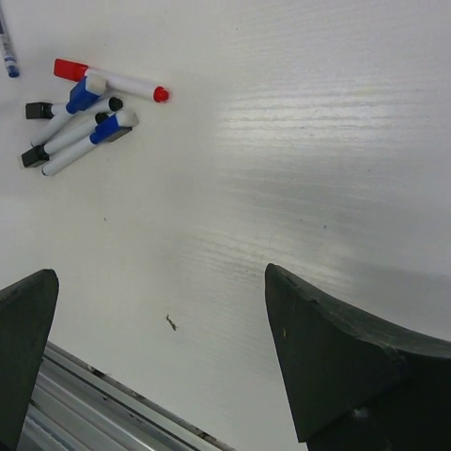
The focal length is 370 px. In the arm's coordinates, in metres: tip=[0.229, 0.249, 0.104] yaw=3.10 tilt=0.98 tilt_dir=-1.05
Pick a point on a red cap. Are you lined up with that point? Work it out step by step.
Red cap: pixel (65, 69)
Where the gripper would land if lowered vertically: (252, 250)
Offset right in the image ≈ -0.139 m
Offset up in the image ≈ 0.124 m
Image right, in the arm's axes = (cos(yaw), sin(yaw)) = (cos(3.10), sin(3.10)) = (-0.999, 0.042)
Image up, in the arm's axes = (-sin(yaw), cos(yaw)) = (-0.042, -0.999)
Move = offset right · image right + offset up · image up = -0.139 · (-0.999, 0.042) + 0.124 · (-0.042, -0.999) = (0.134, -0.130) m
Goal = tip + move = (0.229, 0.249) + (0.134, -0.130) = (0.363, 0.119) m
Length of the move = √(0.134² + (-0.130)²) = 0.187 m
Lined up (within 0.02 m)? 0.187 ≥ 0.02, so no
